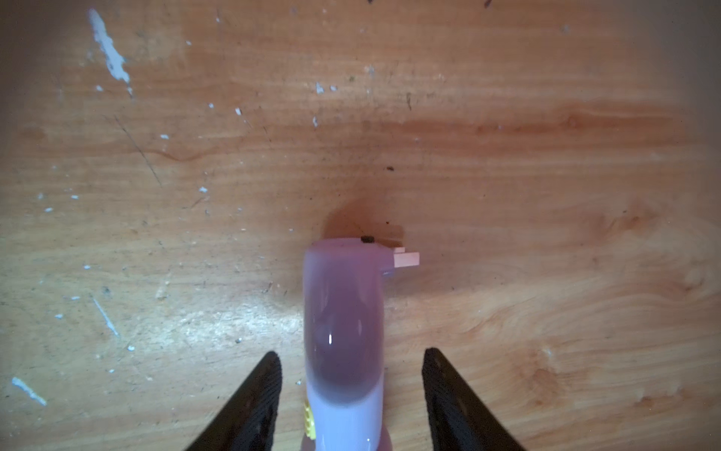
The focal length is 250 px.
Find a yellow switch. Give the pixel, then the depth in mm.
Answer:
[308,418], 112 mm

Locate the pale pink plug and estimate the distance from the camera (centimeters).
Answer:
(406, 258), 13.3 centimeters

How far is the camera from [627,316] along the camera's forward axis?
16.3cm

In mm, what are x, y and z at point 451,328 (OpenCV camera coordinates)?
(59, 60, 149)

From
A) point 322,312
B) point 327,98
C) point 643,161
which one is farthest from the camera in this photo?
point 643,161

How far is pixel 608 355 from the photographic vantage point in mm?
165

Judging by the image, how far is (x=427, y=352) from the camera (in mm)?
95

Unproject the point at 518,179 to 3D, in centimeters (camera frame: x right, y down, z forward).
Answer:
(9.3, -2.1, 14.2)

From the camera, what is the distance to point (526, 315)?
0.154 m

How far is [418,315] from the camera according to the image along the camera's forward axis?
0.476ft

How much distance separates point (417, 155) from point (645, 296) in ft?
0.577

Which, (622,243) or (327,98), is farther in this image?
(622,243)

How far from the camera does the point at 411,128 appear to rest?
13.1cm

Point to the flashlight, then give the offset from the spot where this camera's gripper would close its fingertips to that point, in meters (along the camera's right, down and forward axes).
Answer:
[342, 312], offset (-0.005, -0.016, 0.007)

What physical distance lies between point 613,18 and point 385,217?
159mm

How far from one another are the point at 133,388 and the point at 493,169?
0.221m

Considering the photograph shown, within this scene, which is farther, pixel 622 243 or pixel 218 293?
pixel 622 243

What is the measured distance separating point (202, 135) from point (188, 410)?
0.136 meters

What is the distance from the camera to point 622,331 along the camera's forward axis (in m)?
0.164

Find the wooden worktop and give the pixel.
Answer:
[547,196]

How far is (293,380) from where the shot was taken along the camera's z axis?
5.57 inches
